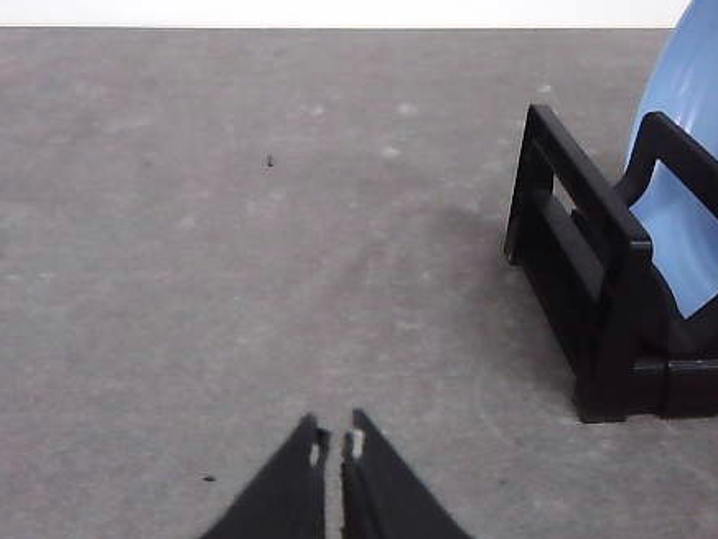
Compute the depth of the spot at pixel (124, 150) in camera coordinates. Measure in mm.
501
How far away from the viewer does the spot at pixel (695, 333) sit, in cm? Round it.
29
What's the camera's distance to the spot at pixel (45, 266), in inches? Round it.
15
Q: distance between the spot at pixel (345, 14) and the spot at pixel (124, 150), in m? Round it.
0.31
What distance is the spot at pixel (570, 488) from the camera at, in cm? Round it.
28
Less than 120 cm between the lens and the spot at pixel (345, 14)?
Yes.
